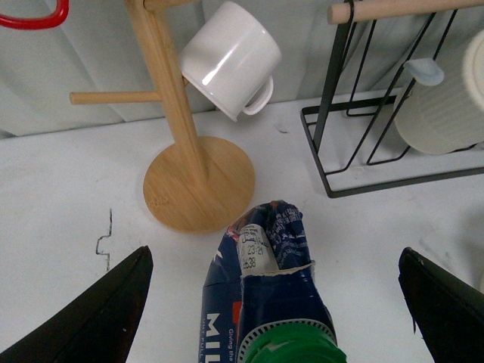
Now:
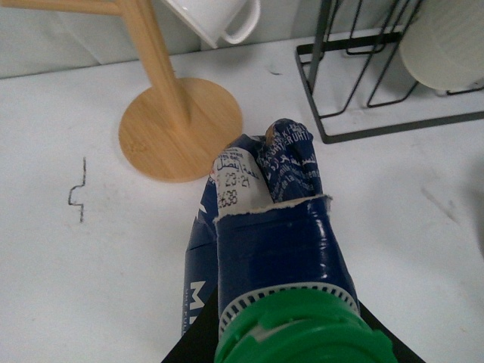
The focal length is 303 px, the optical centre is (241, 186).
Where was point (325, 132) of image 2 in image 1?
[330, 187]
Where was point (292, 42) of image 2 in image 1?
[297, 103]
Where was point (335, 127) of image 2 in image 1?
[338, 182]
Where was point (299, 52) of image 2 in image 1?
[304, 113]
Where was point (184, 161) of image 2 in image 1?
[203, 214]
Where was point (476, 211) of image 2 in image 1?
[471, 262]
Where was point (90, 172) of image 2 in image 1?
[116, 223]
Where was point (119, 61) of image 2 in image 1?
[143, 119]
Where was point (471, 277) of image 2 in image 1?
hidden
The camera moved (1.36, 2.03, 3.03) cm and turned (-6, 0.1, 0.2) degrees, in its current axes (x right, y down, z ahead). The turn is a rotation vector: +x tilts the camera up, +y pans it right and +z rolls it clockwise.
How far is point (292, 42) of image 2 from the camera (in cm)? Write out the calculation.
Same point in image 1: (297, 103)
Lens distortion: small
With the camera's turn undone = (297, 103) rotated by (6, -0.1, -0.2) degrees = (298, 68)
Disparity in y = 68 − 42 = 26 px
Pixels from centre = 68 − 186 = -118 px
Depth = (focal length × move down − pixels from centre × move ahead) / disparity = (303 × 2.03 − (-118) × 3.03) / 26 = (615.09 − (-357.54)) / 26 = 972.63 / 26 = 37.4 cm
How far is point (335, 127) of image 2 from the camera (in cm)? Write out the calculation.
Same point in image 1: (338, 182)
Lens distortion: small
With the camera's turn undone = (338, 182) rotated by (6, -0.1, -0.2) degrees = (338, 150)
Disparity in y = 150 − 127 = 23 px
Pixels from centre = 150 − 186 = -36 px
Depth = (focal length × move down − pixels from centre × move ahead) / disparity = (303 × 2.03 − (-36) × 3.03) / 23 = (615.09 − (-109.08)) / 23 = 724.17 / 23 = 31.5 cm
